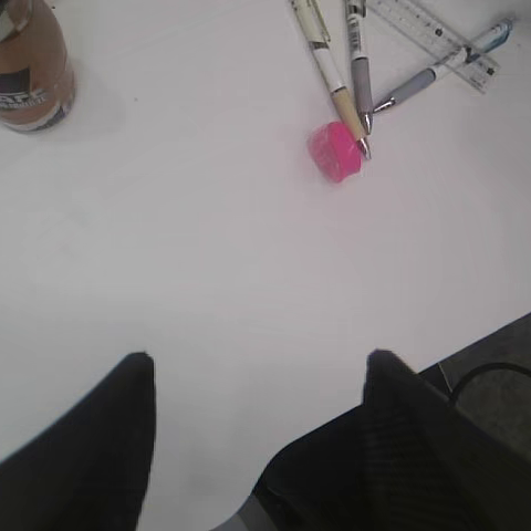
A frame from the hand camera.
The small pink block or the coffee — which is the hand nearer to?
coffee
